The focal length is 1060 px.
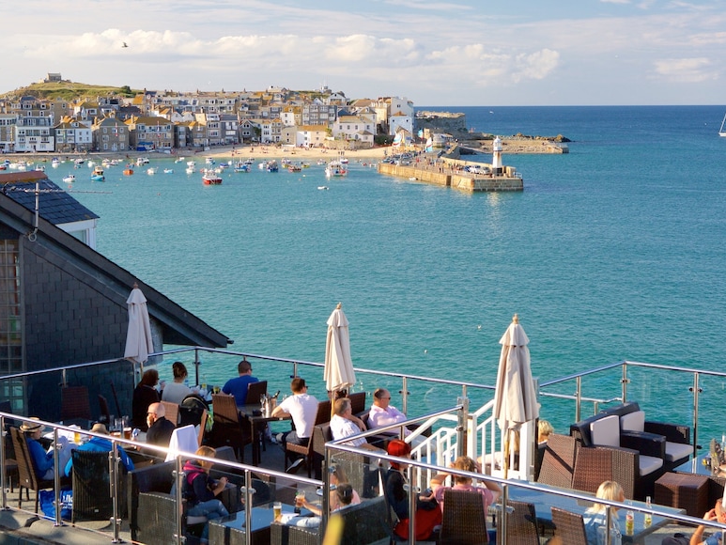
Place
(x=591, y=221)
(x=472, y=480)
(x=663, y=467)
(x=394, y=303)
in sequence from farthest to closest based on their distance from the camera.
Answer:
1. (x=591, y=221)
2. (x=394, y=303)
3. (x=663, y=467)
4. (x=472, y=480)

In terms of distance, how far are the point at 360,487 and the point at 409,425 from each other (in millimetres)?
1404

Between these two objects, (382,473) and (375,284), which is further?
(375,284)

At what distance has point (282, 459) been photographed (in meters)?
11.4

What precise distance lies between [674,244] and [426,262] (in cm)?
1631

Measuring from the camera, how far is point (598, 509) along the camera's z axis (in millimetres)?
6943

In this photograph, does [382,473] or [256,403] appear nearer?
[382,473]

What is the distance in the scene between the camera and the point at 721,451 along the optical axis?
11.3m

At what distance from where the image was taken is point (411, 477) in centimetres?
779

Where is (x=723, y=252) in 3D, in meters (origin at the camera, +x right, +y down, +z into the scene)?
(19.92, -1.12, 59.62)

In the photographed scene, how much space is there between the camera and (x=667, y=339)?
3645 centimetres

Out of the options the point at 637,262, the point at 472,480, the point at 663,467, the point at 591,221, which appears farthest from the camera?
the point at 591,221

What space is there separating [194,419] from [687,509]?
4.88 meters

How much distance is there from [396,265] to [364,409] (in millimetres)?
43092

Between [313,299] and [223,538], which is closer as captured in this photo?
[223,538]

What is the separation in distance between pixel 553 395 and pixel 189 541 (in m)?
5.31

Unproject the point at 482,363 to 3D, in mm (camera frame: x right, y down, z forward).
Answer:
(3629, 2761, 32570)

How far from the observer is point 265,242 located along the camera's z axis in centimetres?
6582

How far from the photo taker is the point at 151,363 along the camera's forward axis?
1309cm

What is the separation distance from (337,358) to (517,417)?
247cm

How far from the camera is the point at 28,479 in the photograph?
9184mm

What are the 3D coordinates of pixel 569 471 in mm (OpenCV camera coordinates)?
(1960, 1886, 10184)

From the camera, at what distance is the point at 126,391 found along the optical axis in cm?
1258
